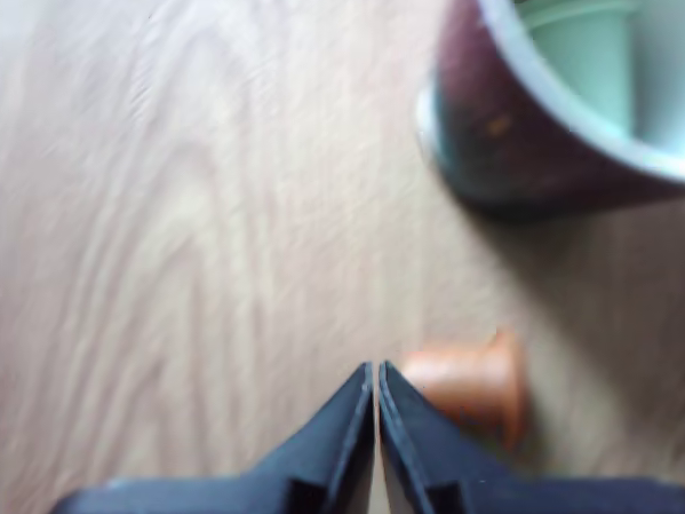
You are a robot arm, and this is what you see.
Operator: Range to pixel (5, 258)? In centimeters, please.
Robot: About 15 cm.
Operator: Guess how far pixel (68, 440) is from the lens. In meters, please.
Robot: About 0.15 m.
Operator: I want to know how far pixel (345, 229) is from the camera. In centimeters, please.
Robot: Depth: 16 cm.
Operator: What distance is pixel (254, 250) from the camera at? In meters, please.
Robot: Pixel (254, 250) sits about 0.16 m away.
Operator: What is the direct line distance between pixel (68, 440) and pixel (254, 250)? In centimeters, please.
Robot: Around 7 cm.
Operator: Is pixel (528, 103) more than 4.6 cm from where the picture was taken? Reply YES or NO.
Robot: YES
